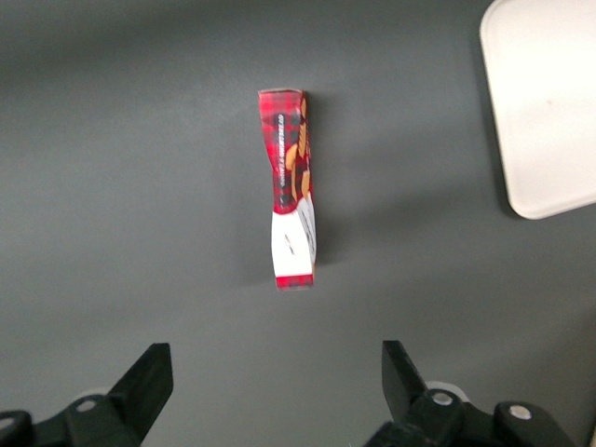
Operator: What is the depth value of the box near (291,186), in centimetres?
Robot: 36.7 cm
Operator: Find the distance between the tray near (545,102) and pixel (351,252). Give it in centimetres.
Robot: 29.3 cm
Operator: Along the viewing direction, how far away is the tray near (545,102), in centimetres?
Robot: 42.4 cm
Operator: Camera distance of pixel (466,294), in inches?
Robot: 19.8 in
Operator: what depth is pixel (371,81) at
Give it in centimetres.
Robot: 42.5 cm
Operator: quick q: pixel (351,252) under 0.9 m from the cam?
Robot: yes
